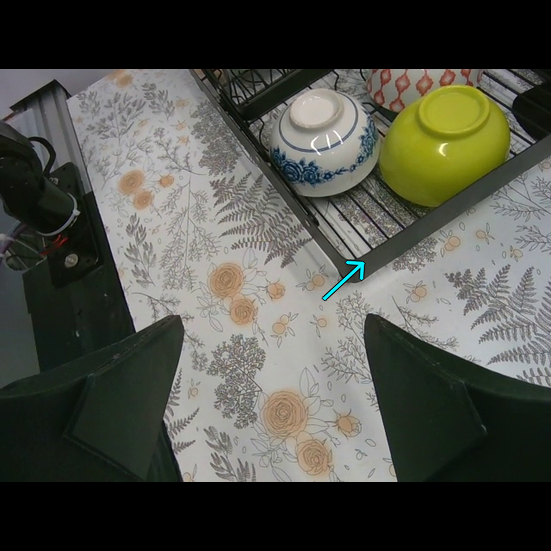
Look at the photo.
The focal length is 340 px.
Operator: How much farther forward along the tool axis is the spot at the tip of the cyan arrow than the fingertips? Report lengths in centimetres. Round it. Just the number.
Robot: 10
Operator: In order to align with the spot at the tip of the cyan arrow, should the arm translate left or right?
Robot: right
